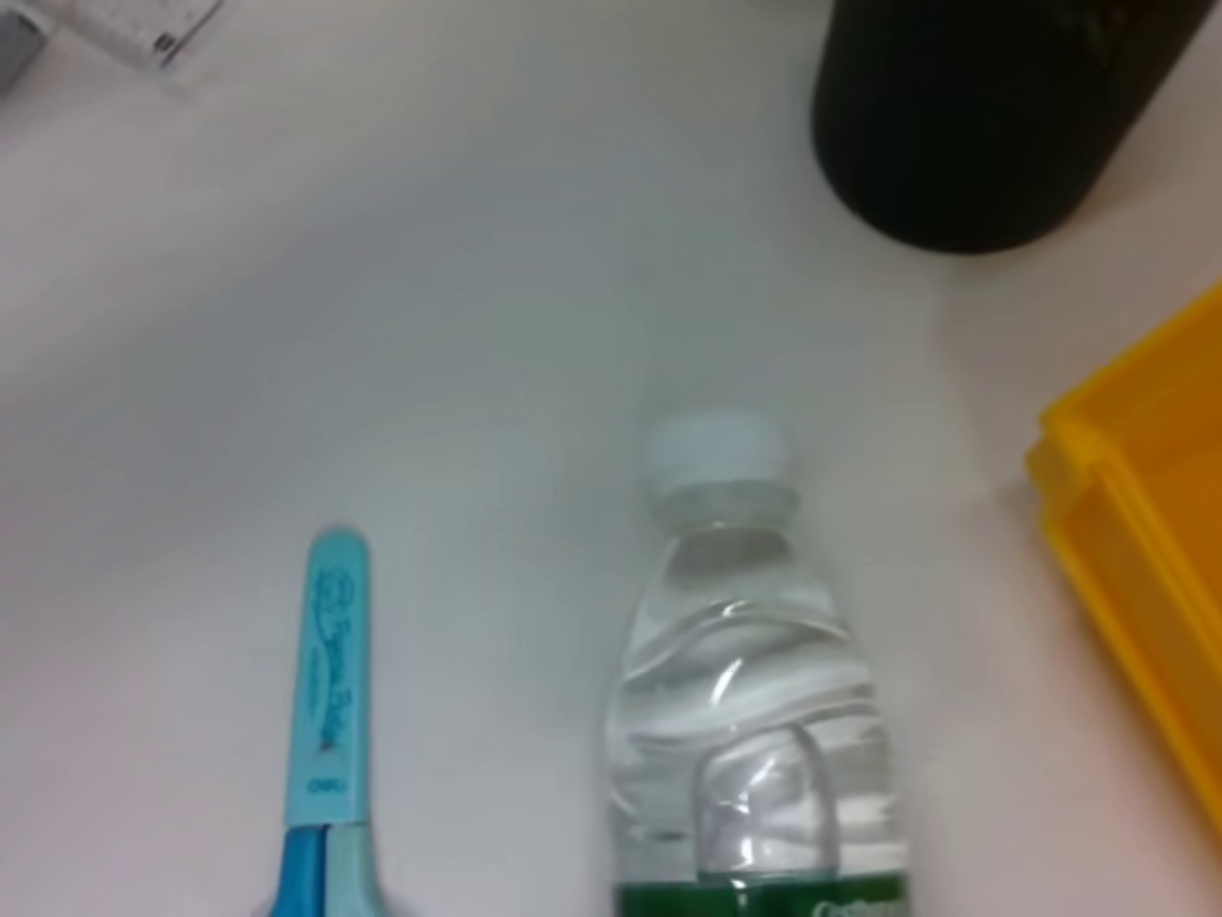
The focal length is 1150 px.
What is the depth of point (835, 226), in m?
0.310
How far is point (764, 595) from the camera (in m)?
0.256
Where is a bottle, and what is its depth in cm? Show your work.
Location: (749, 759)
Opposite edges: (621, 677), (861, 659)
Apparent size = √((861 - 621)² + (677 - 659)²) = 241 px
Physical size ≈ 5.3 cm
Distance = focal length · physical size / apparent size = 1150 · 5.3 / 241 = 25.3 cm
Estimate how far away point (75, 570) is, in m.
0.284
